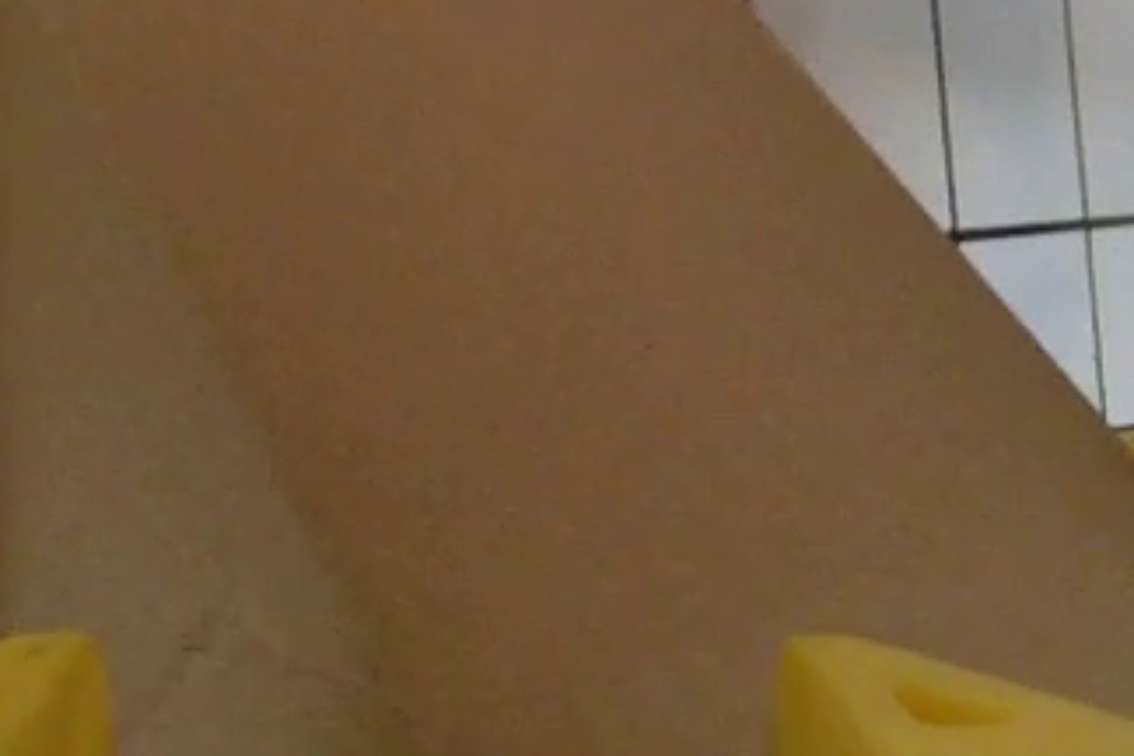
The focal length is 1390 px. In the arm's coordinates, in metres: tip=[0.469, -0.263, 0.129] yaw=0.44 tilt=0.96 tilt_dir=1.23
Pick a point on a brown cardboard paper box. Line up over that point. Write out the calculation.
Brown cardboard paper box: pixel (393, 323)
Spot straight below the gripper: (240, 659)
Offset right in the image ≈ 0.022 m
Offset up in the image ≈ 0.027 m
Image right, in the arm's axes = (cos(yaw), sin(yaw)) = (cos(0.44), sin(0.44)) = (0.905, 0.426)
Image up, in the arm's axes = (-sin(yaw), cos(yaw)) = (-0.426, 0.905)
Move = offset right · image right + offset up · image up = 0.022 · (0.905, 0.426) + 0.027 · (-0.426, 0.905) = (0.008, 0.034) m
New position = tip + move = (0.469, -0.263) + (0.008, 0.034) = (0.477, -0.229) m
Distance to move = √(0.008² + 0.034²) = 0.035 m
Lined up to begin with (within 0.02 m)? 0.035 ≥ 0.02, so no
